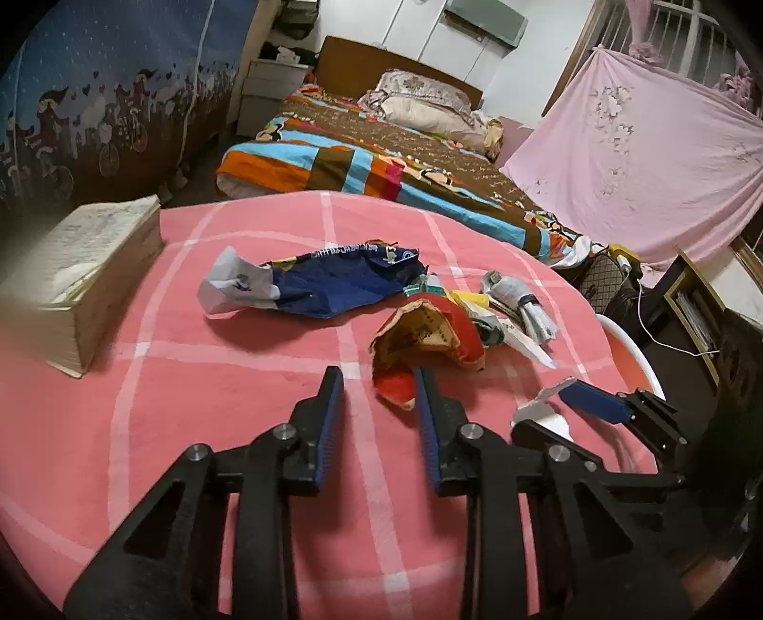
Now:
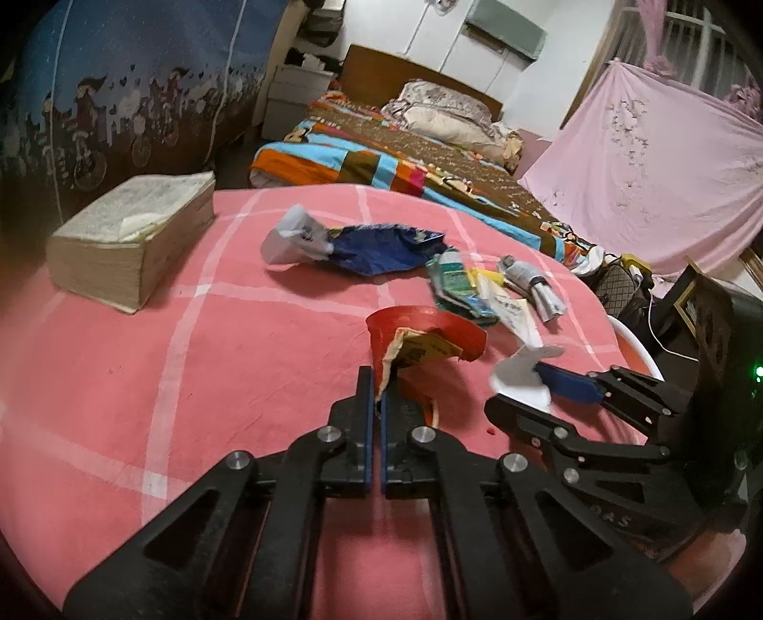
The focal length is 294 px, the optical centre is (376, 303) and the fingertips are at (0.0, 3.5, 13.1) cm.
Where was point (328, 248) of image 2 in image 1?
[274, 292]
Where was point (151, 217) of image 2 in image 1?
[83, 268]
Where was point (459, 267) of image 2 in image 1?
[437, 291]
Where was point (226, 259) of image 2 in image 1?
[165, 309]
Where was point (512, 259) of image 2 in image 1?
[499, 275]
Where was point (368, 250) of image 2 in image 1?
[328, 282]
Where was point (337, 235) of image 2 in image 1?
[289, 268]
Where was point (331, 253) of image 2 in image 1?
[278, 298]
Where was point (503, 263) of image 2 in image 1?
[488, 279]
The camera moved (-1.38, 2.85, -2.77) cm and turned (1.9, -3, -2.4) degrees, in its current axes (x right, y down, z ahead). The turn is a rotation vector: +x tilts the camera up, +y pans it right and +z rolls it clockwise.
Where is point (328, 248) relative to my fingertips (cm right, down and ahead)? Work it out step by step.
Same point in image 1: (274, 292)
Lens distortion: small
Corrected for the turn = (274, 292) rotated by (-1.9, 3, 2.4) degrees = (291, 298)
Disparity in y = 298 − 248 = 50 px
Pixels from centre = 298 − 303 = -5 px
Depth = (focal length × move down − pixels from centre × move ahead) ÷ disparity = (294 × 2.85 − (-5) × (-2.77)) ÷ 50 = (837.9 − 13.85) ÷ 50 = 824.05 ÷ 50 = 16.5 cm
Right of the camera = (x − centre x) × depth ÷ focal length = (328 − 376) × 16.5 ÷ 294 = -2.7 cm
Down from the camera = (y − centre y) × depth ÷ focal length = (248 − 303) × 16.5 ÷ 294 = -3.1 cm
From the fingertips = (right, down, depth) − fingertips = (-2.7, -3.1, 16.5) − (0.0, 3.5, 13.1) = (-2.7, -6.6, 3.4) cm
Between the fingers? no
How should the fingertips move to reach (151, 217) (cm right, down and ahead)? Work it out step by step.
Same point in image 1: (83, 268)
Lens distortion: too large to triangulate
Depth by eye ≈ 12.7 cm
Right of the camera ≈ -12.9 cm
Down from the camera ≈ -5.0 cm
From the fingertips = (right, down, depth) − fingertips = (-12.9, -5.0, 12.7) − (0.0, 3.5, 13.1) = (-12.9, -8.5, -0.4) cm
Between the fingers? no
